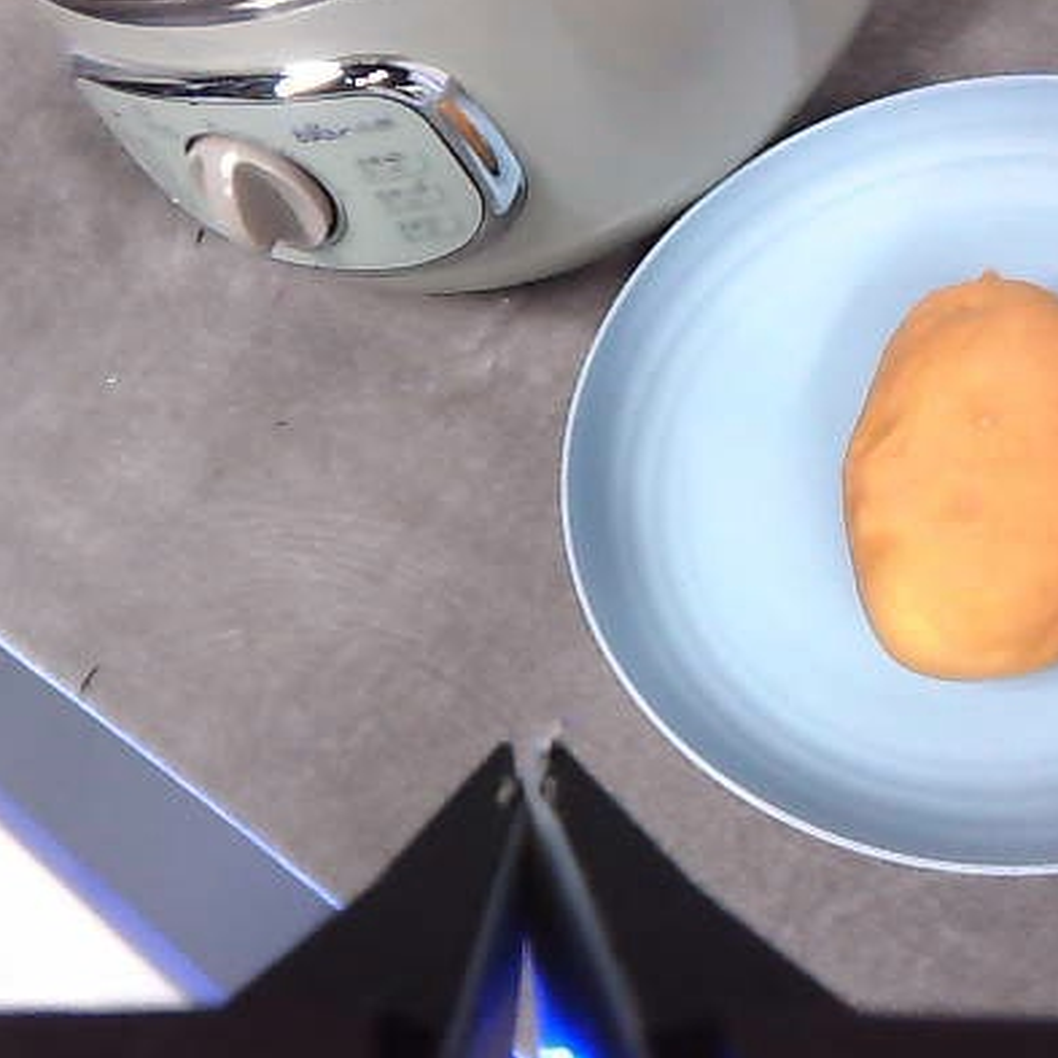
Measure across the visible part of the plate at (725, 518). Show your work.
True size ≈ 19.9 cm
Opposite edges: (965, 82), (965, 870)
Size in pixels = 870 - 82 = 788 px
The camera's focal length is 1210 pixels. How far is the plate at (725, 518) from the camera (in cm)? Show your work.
Distance = focal length × true size / size in pixels = 1210 × 19.9 / 788 = 30.6 cm
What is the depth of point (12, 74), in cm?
50.0
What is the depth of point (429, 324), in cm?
38.4
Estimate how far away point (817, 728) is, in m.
0.29
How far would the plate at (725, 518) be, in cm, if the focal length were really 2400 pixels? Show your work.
Distance = focal length × true size / size in pixels = 2400 × 19.9 / 788 = 60.6 cm
